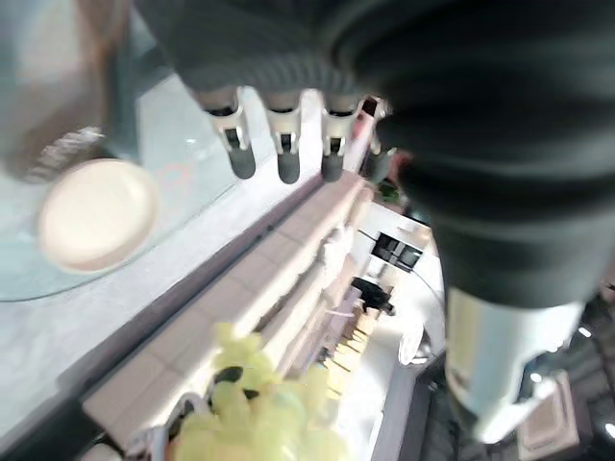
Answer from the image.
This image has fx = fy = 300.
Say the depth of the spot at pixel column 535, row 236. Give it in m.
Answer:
0.081
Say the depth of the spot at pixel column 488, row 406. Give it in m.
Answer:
0.130
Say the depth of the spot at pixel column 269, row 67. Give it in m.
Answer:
0.127
